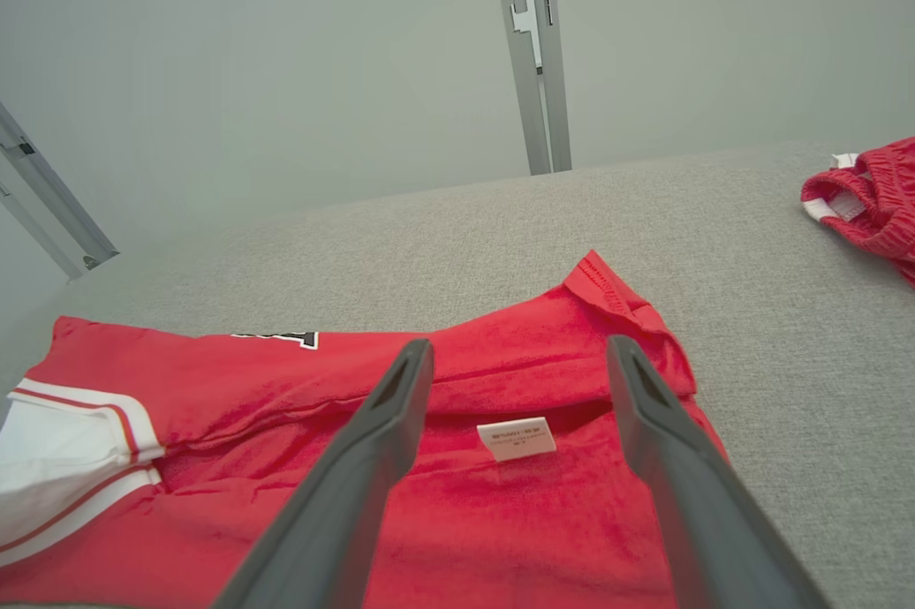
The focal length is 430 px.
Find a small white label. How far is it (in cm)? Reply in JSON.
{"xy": [516, 439], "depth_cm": 16.9}
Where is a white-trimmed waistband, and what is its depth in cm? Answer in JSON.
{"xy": [898, 225], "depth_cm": 21.6}
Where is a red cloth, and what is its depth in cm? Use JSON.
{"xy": [486, 538], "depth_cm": 17.0}
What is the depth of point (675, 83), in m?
0.65
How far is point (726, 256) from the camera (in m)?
0.28
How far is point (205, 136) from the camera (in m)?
0.78
